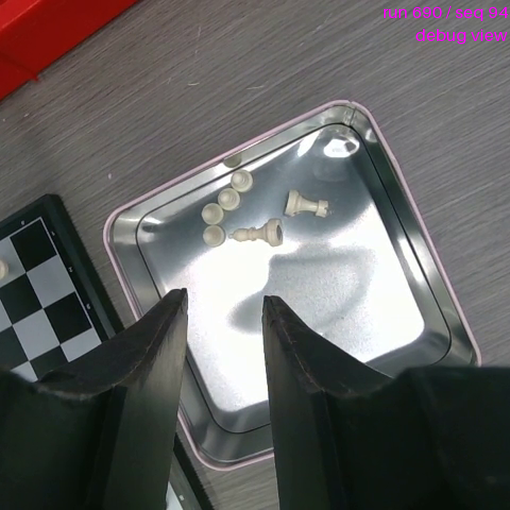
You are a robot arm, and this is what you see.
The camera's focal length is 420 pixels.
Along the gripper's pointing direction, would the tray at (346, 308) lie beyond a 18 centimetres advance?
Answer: No.
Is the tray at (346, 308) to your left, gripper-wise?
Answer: No.
